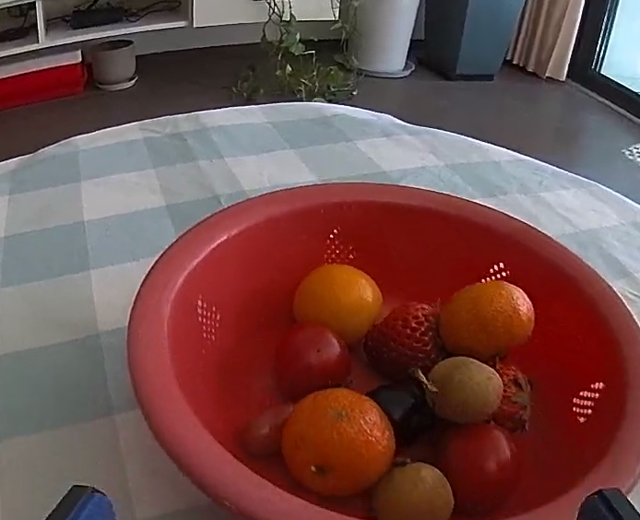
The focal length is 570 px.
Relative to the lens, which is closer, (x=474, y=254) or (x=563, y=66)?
(x=474, y=254)

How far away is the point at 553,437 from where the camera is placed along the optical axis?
20.6 cm

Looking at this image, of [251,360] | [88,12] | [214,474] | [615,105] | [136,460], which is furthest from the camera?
[615,105]

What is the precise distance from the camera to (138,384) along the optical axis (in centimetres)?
16.4

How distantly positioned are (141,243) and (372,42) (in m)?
1.888

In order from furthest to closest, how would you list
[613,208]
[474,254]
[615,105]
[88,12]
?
[615,105]
[88,12]
[613,208]
[474,254]

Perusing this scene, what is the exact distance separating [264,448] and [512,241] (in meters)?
0.149

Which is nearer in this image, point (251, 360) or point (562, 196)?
point (251, 360)

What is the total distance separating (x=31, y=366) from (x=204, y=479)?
146 millimetres

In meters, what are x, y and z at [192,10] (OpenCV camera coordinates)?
(-0.414, -0.818, 1.697)

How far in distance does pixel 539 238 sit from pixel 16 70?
1921 mm

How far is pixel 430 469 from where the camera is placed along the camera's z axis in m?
0.179

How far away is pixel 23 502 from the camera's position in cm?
18.2

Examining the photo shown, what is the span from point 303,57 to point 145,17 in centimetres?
56.7

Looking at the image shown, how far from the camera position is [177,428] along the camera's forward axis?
151 mm

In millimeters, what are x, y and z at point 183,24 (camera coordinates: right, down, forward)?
(-449, -788, 1739)

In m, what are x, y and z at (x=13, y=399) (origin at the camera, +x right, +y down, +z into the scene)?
(-0.137, 0.058, 0.222)

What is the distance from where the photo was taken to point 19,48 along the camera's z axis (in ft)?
5.179

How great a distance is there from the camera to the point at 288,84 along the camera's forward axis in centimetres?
181.2

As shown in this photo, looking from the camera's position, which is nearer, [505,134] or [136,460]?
[136,460]

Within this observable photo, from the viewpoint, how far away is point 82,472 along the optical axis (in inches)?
7.77

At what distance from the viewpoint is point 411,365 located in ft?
0.750

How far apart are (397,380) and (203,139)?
284mm
